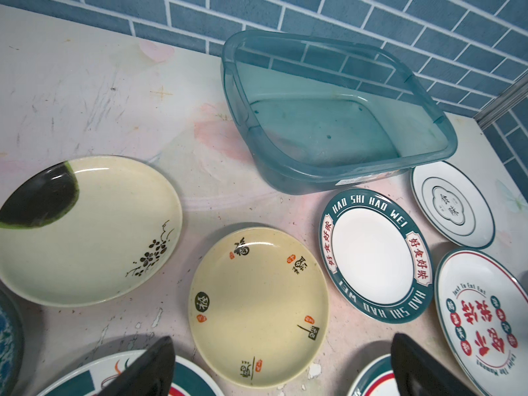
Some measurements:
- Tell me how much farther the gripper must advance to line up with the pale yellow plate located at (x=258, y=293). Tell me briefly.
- Estimated 123 mm.
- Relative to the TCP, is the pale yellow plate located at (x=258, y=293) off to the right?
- no
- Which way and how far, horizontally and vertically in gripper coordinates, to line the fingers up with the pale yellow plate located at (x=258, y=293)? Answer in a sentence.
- Move the gripper 28 mm left and 102 mm down.
